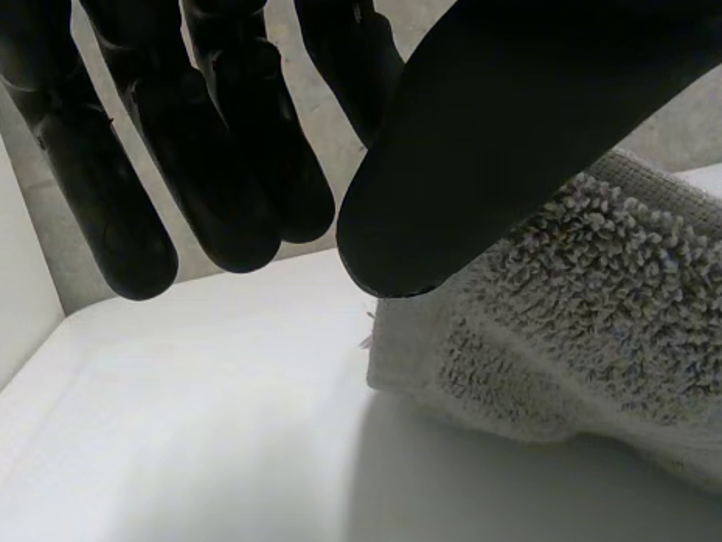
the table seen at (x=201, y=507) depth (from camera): 11.5 in.
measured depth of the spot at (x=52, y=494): 12.5 in.
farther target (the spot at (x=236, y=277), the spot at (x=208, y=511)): The spot at (x=236, y=277).
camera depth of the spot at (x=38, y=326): 21.9 in.
